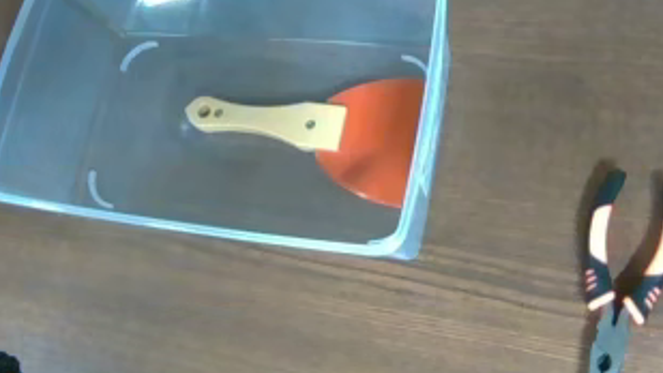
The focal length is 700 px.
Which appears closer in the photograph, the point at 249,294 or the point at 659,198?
the point at 659,198

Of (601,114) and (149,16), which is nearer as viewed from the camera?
(601,114)

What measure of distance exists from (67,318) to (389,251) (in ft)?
0.895

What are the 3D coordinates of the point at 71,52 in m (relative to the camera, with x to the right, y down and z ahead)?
(-0.208, -0.108, 0.561)

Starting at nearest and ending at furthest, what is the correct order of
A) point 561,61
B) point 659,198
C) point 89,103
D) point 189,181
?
point 659,198 < point 561,61 < point 189,181 < point 89,103

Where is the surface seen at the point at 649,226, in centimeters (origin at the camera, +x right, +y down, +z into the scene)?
(20.6, 2.6, 44.4)

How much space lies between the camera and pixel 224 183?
1.787ft

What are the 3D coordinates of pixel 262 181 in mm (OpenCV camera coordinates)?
(-52, -5, 536)

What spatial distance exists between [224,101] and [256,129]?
44 mm

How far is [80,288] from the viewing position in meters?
0.559

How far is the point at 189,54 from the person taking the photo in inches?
23.10

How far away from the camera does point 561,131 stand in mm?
477

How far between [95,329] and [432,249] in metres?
0.264

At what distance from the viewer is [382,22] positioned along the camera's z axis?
0.512 meters

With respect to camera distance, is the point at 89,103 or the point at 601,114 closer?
the point at 601,114

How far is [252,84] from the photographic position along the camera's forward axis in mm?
561

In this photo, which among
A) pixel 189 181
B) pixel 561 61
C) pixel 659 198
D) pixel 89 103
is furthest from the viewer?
pixel 89 103

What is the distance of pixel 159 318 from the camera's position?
1.744 ft

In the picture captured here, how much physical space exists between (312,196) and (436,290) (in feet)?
0.379

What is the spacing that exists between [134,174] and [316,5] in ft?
0.669

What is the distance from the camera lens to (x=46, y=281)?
0.569 metres

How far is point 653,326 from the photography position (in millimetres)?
429

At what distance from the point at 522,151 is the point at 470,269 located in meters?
0.090
